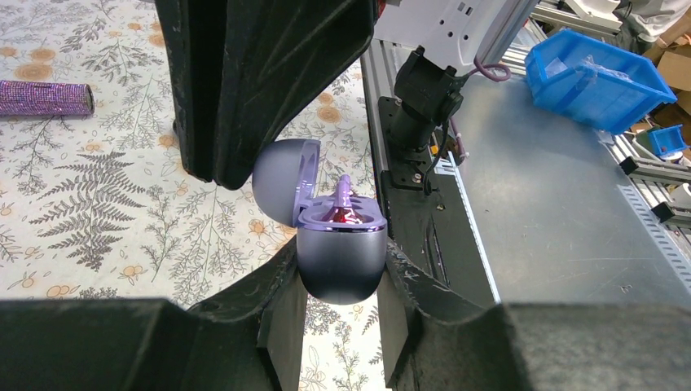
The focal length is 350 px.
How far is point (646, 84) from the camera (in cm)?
72.6
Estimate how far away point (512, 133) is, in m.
0.66
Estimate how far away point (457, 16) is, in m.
0.40
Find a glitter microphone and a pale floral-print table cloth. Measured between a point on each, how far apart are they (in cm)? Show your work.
Glitter microphone: pixel (29, 98), depth ~ 40.1 cm
Pale floral-print table cloth: pixel (121, 230), depth ~ 36.6 cm
Offset across the image ~ 19.7 cm
Depth offset = 40.1 - 36.6 = 3.5 cm
Straight-line distance = sqrt(offset across the image**2 + depth offset**2) = sqrt(19.7**2 + 3.5**2) = 20.0 cm
